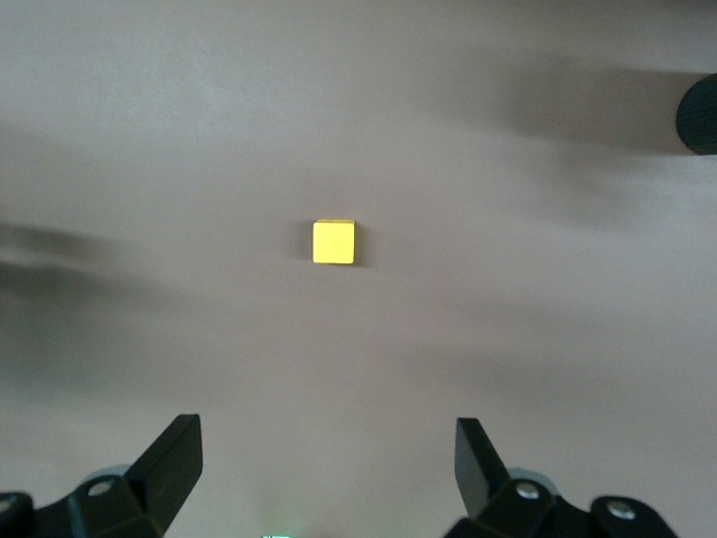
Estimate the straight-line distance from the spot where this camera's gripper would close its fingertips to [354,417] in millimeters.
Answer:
497

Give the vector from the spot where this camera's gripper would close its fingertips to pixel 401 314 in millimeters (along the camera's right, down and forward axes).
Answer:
(66, 1, 437)

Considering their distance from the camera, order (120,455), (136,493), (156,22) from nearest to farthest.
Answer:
1. (136,493)
2. (156,22)
3. (120,455)

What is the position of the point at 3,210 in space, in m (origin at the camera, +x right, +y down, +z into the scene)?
(-0.486, -0.082, 0.584)

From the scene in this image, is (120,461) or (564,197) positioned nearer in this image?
(564,197)

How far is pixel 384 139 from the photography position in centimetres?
55.2

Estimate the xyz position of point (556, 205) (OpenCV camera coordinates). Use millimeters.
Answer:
(254, -85, 563)

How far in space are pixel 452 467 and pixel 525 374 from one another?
0.181 meters

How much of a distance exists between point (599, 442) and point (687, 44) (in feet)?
1.767

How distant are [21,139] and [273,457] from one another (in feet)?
1.840

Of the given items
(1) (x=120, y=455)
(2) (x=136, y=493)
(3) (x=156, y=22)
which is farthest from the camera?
(1) (x=120, y=455)

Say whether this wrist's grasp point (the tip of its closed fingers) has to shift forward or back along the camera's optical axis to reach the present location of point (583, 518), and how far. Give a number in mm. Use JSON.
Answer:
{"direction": "back", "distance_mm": 63}

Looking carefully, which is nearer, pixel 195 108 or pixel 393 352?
pixel 195 108

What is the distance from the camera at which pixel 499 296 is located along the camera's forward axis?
59.1 cm

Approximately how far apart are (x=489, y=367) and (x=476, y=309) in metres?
0.087

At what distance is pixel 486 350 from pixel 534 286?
4.34 inches

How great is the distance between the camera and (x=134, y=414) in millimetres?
646

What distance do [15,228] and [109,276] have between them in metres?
0.140

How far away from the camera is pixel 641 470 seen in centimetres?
64.0

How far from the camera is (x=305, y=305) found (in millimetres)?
602

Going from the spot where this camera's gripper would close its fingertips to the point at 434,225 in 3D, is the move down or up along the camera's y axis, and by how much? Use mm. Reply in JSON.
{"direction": "up", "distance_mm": 119}

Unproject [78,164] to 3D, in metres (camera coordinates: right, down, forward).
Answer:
(-0.374, -0.141, 0.569)

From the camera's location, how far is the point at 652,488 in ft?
2.118

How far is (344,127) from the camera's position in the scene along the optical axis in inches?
21.65

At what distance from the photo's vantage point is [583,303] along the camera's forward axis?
58.9cm

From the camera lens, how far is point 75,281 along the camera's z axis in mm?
604

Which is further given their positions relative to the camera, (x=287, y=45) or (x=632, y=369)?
(x=632, y=369)
